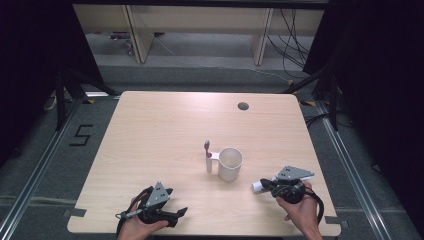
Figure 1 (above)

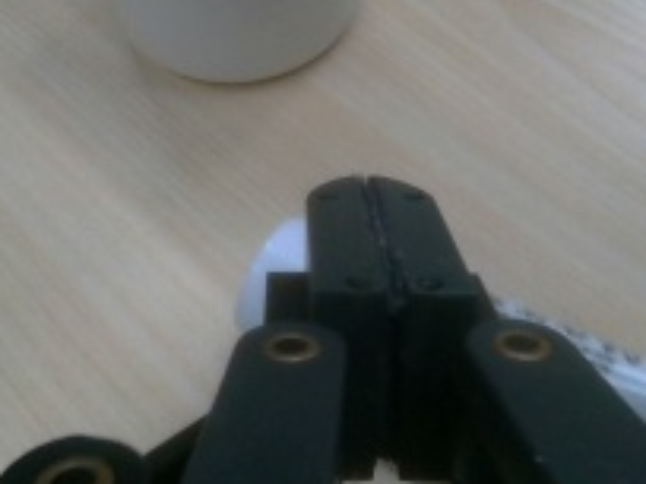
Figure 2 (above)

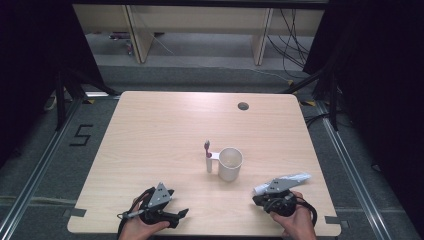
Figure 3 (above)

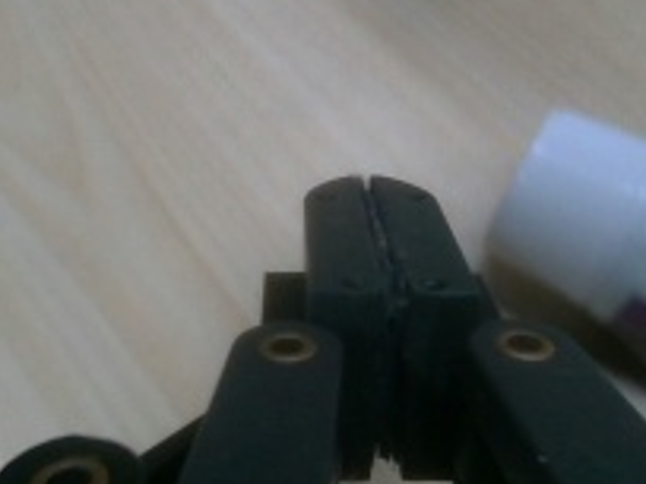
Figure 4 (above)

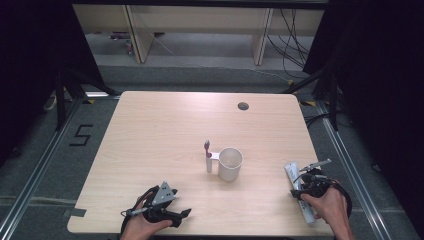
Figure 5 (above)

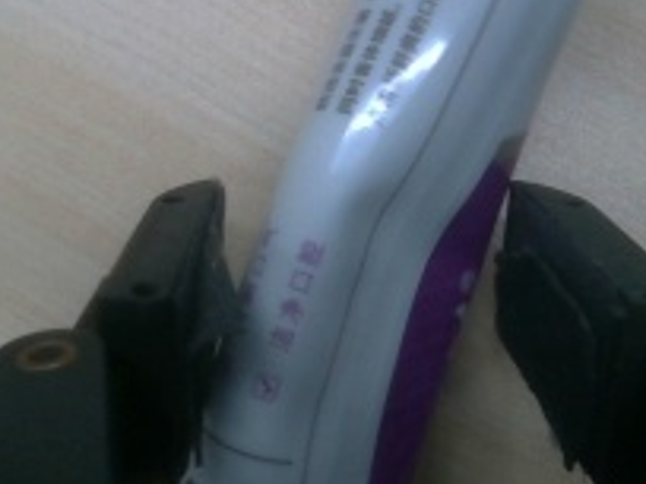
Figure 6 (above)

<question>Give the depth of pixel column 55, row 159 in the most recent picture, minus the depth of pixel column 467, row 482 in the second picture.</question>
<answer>1.5 inches.</answer>
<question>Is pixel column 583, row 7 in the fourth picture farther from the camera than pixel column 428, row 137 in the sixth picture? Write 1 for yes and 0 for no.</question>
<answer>1</answer>
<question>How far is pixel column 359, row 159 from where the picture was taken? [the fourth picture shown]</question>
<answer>About 5.4 inches.</answer>
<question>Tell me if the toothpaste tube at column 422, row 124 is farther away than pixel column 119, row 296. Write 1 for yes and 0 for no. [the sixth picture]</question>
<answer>1</answer>
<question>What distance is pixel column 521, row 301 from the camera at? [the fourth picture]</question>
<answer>About 4.7 inches.</answer>
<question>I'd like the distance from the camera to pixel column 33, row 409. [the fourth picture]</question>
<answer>About 4.9 inches.</answer>
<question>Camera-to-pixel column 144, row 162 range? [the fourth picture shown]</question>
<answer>About 5.5 inches.</answer>
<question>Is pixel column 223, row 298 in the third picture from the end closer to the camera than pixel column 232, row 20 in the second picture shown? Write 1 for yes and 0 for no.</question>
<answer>1</answer>
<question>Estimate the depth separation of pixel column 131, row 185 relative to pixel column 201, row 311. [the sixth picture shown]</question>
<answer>About 1.4 inches.</answer>
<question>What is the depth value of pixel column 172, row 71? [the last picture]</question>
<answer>About 4.5 inches.</answer>
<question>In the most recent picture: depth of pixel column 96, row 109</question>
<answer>About 4.5 inches.</answer>
